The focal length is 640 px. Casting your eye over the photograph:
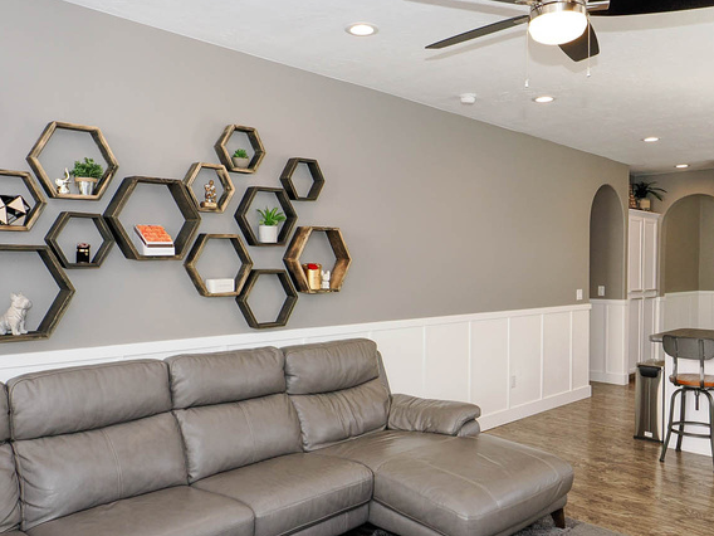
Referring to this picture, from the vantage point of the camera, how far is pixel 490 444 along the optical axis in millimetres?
3614

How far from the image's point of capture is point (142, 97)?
3601mm

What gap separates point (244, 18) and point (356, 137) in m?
1.41

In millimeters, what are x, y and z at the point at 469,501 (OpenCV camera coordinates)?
(522, 1074, 2947)

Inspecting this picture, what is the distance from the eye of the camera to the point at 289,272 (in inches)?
166

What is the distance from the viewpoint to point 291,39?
3.77 metres

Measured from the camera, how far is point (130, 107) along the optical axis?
3556 mm

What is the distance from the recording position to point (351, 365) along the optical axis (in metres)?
4.06

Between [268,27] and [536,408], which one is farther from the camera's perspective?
[536,408]

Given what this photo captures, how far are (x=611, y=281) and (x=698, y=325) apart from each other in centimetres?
292

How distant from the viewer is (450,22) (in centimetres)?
341

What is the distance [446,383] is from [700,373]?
1.95 m

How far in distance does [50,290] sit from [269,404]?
4.18 ft

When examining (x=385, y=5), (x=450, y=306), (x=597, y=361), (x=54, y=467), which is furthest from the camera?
(x=597, y=361)

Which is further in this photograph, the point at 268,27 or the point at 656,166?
the point at 656,166

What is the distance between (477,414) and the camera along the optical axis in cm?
400

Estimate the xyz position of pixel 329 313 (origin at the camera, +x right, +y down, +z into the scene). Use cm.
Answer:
(-18, 32, 453)

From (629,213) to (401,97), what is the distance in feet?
13.7

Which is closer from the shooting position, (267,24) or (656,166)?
(267,24)

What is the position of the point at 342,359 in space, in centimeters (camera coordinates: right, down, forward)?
(-8, 57, 403)

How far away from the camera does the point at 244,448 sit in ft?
11.0

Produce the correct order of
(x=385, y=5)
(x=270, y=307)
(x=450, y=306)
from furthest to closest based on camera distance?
(x=450, y=306)
(x=270, y=307)
(x=385, y=5)

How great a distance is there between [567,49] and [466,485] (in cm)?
204
